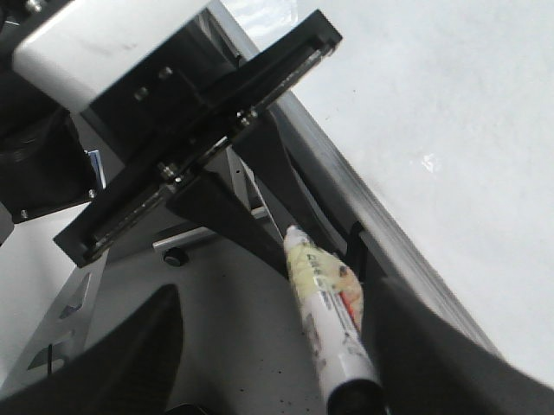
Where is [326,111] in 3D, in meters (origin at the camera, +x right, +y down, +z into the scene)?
(0.040, -0.075, 0.365)

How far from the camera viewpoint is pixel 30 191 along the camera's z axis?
42.9 centimetres

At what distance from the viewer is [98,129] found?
174 mm

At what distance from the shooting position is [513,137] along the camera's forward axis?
0.25 m

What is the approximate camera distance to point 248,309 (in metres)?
1.24

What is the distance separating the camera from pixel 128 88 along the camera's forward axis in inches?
6.49

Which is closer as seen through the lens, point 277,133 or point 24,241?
point 277,133

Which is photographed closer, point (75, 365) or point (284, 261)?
point (75, 365)

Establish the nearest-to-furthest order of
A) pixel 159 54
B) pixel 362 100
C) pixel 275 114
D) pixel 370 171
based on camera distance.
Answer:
pixel 159 54
pixel 370 171
pixel 362 100
pixel 275 114

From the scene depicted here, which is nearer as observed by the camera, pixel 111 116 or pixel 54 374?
pixel 54 374

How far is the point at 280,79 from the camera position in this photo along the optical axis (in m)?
0.18

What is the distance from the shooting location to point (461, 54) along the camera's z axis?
282 millimetres

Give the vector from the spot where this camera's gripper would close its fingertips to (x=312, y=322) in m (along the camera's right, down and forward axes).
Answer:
(0.009, 0.005, 0.009)

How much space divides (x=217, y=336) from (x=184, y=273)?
249mm

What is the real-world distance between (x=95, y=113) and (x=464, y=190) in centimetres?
20.8

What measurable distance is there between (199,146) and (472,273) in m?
0.17

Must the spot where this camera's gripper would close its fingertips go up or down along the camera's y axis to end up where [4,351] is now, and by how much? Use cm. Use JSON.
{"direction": "down", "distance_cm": 12.2}

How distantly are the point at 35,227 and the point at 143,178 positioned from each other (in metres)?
0.35

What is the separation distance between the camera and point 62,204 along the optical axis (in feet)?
1.51

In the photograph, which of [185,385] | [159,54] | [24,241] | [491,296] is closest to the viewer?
[159,54]

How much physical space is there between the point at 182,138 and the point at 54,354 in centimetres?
42.5

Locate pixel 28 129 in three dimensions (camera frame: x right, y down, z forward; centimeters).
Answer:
(-22.7, -6.3, 38.6)

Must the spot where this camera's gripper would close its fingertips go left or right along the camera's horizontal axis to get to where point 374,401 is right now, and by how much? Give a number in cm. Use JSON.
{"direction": "right", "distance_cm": 2.2}

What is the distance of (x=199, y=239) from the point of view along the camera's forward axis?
142.9 centimetres

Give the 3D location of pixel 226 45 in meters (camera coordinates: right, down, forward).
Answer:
(-0.069, -0.196, 0.544)

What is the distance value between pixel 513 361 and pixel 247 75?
0.641ft

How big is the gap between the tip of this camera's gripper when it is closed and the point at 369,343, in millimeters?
26
